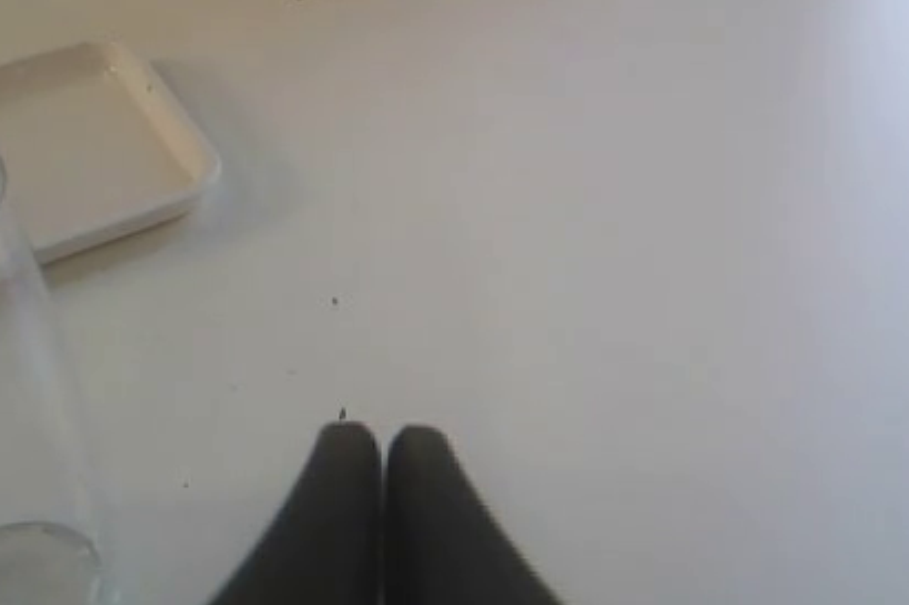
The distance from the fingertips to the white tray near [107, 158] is 0.417 meters.
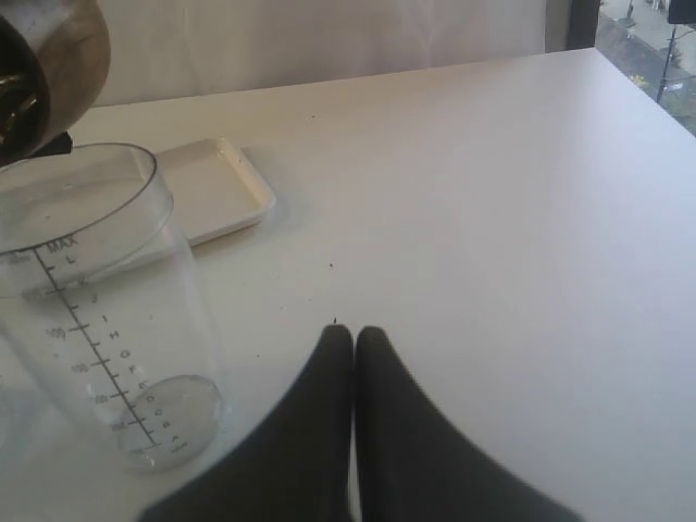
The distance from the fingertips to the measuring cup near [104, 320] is 0.133 meters.
